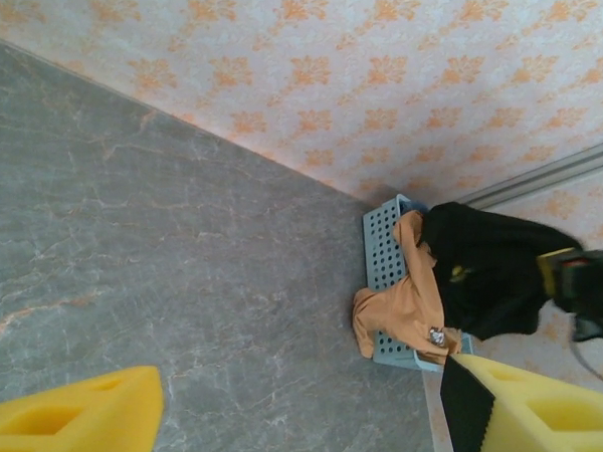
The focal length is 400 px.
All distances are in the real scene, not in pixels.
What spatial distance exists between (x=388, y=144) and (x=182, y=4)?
0.365 metres

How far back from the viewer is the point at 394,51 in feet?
1.524

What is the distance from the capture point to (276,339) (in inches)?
20.31

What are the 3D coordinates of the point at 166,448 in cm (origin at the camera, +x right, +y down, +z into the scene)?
(-13.1, 21.5, 37.5)

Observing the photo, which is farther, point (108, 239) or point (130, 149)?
point (130, 149)

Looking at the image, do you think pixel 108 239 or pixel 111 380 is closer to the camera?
pixel 111 380

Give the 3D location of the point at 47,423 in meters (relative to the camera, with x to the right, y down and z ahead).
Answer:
(-0.047, 0.037, 0.072)

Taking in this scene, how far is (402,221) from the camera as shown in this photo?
0.653 metres

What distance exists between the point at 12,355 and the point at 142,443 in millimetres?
314

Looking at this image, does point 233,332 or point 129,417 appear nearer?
point 129,417

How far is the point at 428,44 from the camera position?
18.04 inches

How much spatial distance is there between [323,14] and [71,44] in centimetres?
27.2

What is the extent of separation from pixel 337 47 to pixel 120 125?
0.874 ft

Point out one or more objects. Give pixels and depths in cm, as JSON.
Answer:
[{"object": "orange-tan t-shirt", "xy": [402, 308], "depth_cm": 59.0}, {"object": "light blue basket", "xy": [381, 238], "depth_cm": 69.2}]

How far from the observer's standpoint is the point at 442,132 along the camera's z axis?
2.014ft

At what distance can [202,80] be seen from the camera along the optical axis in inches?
19.04

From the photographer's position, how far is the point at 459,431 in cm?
8.5

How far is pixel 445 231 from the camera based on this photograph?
0.623m
